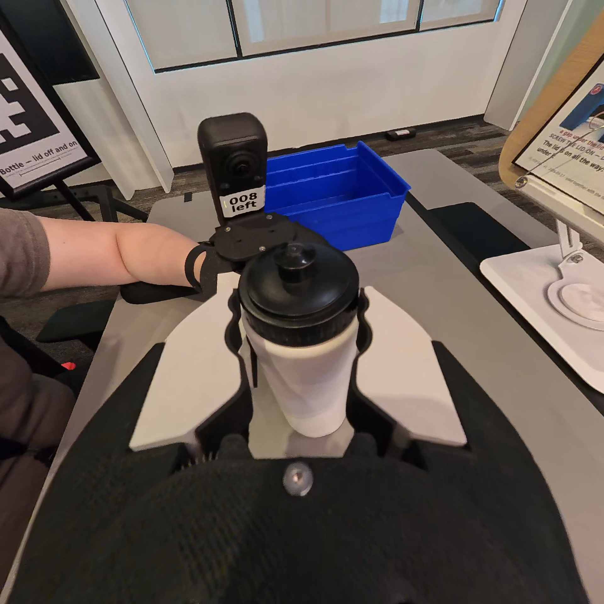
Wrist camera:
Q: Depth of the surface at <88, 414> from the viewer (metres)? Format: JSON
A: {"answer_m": 0.31}
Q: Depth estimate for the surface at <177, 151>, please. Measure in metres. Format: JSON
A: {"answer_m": 2.45}
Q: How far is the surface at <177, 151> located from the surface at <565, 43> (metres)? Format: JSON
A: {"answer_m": 3.58}
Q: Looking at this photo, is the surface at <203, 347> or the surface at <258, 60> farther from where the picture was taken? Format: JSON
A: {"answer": "surface at <258, 60>"}
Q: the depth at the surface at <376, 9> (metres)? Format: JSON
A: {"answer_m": 2.07}
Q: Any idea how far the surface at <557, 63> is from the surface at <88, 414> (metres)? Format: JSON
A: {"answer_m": 3.96}
